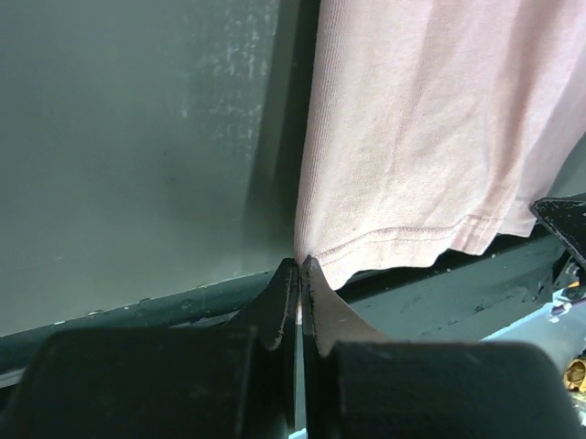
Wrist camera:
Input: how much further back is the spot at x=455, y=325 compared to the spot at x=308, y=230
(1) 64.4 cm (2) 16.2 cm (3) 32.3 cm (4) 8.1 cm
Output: (2) 16.2 cm
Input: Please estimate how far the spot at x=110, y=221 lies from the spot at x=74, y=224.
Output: 1.0 cm
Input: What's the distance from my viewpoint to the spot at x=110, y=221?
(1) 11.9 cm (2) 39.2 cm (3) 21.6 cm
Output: (1) 11.9 cm
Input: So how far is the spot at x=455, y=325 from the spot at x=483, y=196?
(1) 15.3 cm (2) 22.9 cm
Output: (1) 15.3 cm
